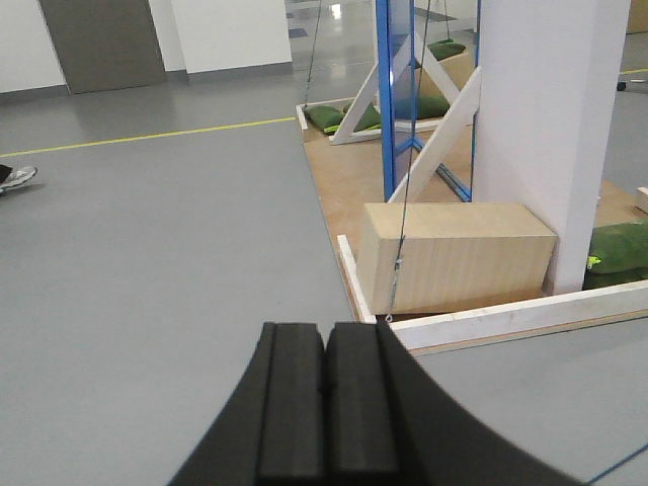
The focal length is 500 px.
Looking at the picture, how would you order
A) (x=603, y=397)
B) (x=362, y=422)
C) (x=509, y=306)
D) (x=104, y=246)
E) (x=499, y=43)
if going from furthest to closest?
1. (x=104, y=246)
2. (x=499, y=43)
3. (x=509, y=306)
4. (x=603, y=397)
5. (x=362, y=422)

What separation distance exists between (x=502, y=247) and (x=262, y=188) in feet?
4.583

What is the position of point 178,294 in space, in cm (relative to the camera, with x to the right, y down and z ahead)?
(-50.1, 23.9, 174.7)

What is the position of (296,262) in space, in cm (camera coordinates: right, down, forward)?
(-9.8, 13.8, 184.9)

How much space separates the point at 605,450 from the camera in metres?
1.065

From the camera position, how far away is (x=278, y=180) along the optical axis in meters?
2.544

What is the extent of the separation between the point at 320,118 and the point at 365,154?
547mm

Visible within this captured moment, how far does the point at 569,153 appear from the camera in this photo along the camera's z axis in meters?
1.247

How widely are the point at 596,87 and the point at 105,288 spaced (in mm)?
1654

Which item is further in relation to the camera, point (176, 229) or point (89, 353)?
point (176, 229)

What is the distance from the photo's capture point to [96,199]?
2.559 metres

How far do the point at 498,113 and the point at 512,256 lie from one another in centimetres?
51.0

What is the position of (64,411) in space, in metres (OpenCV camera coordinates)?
(-0.674, 0.487, 1.317)

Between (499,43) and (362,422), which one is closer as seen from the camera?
(362,422)

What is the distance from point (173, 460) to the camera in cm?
115.2

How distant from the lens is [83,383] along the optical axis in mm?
1405

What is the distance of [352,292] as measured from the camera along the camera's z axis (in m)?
1.545

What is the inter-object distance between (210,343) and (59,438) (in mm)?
440

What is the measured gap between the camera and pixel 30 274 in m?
1.964

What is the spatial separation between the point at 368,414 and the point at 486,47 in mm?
1717

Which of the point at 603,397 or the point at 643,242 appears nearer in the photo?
the point at 603,397

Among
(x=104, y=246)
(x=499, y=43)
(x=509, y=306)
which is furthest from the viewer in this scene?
(x=104, y=246)

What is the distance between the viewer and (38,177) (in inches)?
115.47
